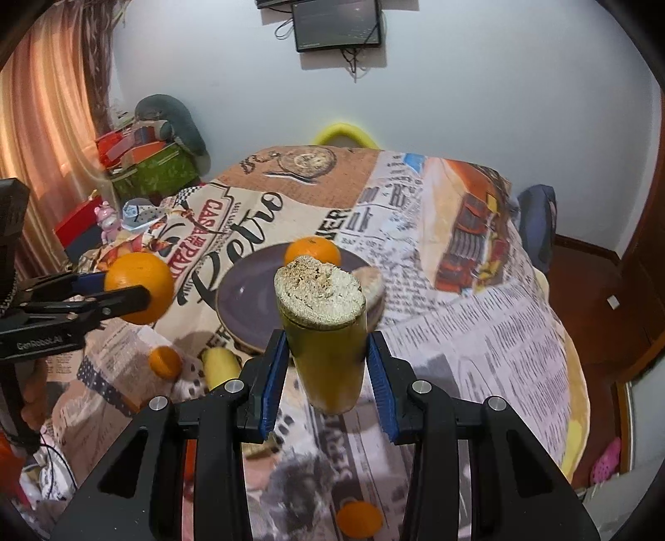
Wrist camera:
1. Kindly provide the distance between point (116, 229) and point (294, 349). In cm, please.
104.2 cm
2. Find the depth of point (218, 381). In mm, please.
201 mm
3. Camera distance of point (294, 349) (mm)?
107 mm
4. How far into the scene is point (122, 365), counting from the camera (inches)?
9.2 in
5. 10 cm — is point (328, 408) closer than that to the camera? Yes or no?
no
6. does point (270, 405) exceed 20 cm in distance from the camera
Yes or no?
no
